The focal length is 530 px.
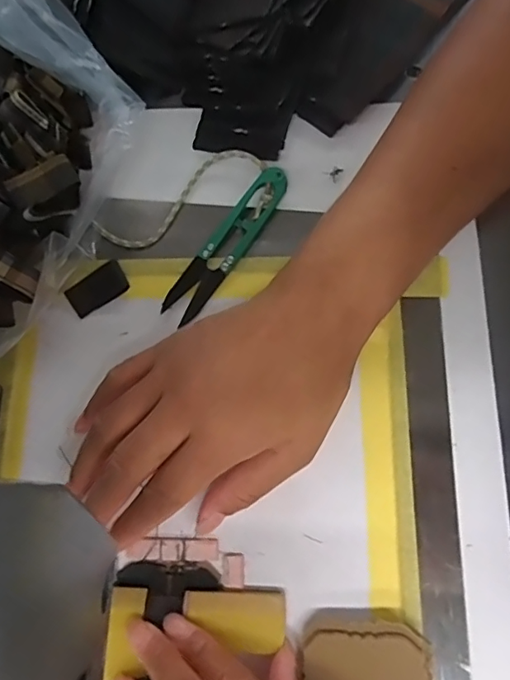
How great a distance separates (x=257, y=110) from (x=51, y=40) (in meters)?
0.116

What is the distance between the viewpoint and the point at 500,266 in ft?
1.154

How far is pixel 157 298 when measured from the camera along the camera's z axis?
1.004ft

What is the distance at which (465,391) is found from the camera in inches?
11.00

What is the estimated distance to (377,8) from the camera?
0.327 metres

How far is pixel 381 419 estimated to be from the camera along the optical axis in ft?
0.913

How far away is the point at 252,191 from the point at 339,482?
171 millimetres

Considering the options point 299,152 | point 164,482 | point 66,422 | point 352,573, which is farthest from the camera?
point 299,152

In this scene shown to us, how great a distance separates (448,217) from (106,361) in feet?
0.644

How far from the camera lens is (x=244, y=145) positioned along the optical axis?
32.0 cm

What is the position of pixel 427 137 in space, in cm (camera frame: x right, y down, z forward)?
(8.1, -9.6, 25.1)

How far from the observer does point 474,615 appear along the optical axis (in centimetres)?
25.2

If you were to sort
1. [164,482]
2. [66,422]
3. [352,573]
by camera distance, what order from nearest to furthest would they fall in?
[164,482]
[352,573]
[66,422]

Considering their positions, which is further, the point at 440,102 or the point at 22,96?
the point at 22,96

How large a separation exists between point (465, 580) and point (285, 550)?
0.087 metres

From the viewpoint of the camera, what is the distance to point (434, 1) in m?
0.329

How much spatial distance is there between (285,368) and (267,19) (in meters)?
0.202

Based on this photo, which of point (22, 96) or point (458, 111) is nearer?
point (458, 111)

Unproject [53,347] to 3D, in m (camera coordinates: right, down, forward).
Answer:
(-0.116, 0.004, 0.306)

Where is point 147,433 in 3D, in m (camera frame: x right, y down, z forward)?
(-0.048, 0.041, 0.235)

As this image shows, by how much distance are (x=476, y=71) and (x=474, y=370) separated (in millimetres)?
146

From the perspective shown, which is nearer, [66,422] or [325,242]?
[325,242]

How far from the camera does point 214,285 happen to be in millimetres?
304
